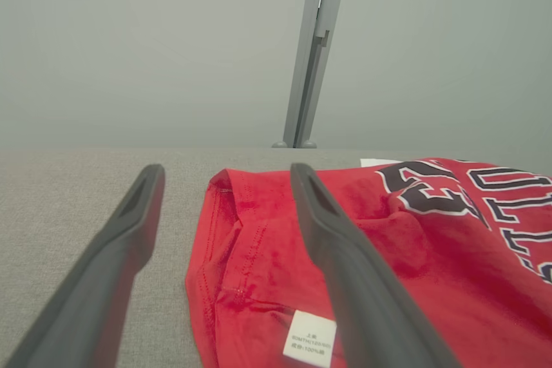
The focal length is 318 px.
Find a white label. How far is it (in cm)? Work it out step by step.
Location: (310, 339)
Opposite edges: (288, 332), (333, 346)
Size in pixels = √((333 − 288)² + (346 − 332)²) = 47 px
Real size ≈ 2.5 cm
Distance from the camera = focal length × real size / size in pixels = 318 × 2.5 / 47 = 16.9 cm
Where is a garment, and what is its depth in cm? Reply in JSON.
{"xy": [400, 252], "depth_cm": 22.6}
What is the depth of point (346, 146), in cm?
79.1
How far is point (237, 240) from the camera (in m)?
0.240
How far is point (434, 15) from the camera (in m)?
0.650
